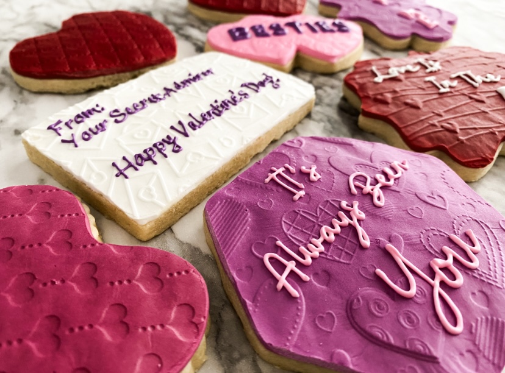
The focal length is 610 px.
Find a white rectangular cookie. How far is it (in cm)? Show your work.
Position in the image: (166, 138)
Edge pixels: (52, 174), (313, 89)
Apparent size = sqrt((313 - 52)^2 + (174 - 89)^2) = 274 px
True size ≈ 10.0 cm
Distance from the camera = focal length * true size / apparent size = 610 * 10.0 / 274 = 22.3 cm
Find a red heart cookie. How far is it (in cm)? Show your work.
Position in the image: (92, 52)
Edge pixels: (11, 67), (174, 37)
Apparent size = sqrt((174 - 11)^2 + (67 - 37)^2) = 166 px
True size ≈ 7.0 cm
Distance from the camera = focal length * true size / apparent size = 610 * 7.0 / 166 = 25.7 cm
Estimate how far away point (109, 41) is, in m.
0.264
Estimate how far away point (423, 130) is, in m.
0.229
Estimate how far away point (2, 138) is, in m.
0.234
